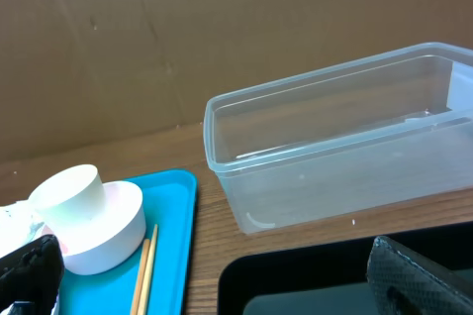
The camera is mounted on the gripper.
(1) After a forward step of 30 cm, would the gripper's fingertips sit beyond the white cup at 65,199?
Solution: yes
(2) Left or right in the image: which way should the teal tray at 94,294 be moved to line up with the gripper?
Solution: right
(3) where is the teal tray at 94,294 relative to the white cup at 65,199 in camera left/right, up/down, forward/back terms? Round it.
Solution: 3 cm to the right, 10 cm down, 0 cm forward
